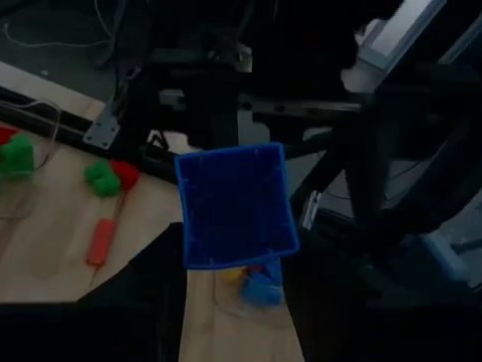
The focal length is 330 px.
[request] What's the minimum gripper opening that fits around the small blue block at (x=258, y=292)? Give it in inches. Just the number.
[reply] 1.8
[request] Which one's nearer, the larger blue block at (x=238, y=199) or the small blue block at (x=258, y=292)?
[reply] larger blue block
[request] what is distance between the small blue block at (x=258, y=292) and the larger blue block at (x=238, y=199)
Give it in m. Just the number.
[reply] 0.431
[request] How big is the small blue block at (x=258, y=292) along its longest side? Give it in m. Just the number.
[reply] 0.064
